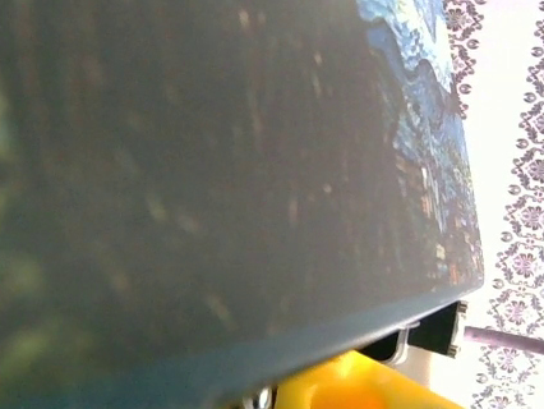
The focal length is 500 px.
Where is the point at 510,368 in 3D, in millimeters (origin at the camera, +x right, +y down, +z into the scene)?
(293, 202, 642)

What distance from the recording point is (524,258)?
2.098 feet

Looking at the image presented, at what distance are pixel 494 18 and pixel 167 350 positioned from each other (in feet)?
2.348

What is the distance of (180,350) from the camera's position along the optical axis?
5.0 centimetres

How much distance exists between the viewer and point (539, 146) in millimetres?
638

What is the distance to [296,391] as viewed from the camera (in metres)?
0.071

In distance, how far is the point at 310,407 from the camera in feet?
0.234

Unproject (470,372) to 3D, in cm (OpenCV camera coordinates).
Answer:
(24.7, 20.9, 64.8)

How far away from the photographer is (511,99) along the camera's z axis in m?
0.643

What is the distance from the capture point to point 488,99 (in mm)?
648

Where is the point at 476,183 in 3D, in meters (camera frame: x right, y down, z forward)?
(0.260, -0.027, 0.650)

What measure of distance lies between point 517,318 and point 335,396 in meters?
0.649

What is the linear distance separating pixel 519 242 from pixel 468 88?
0.204 meters

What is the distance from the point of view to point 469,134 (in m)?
0.651

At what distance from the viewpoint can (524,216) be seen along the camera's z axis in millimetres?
640
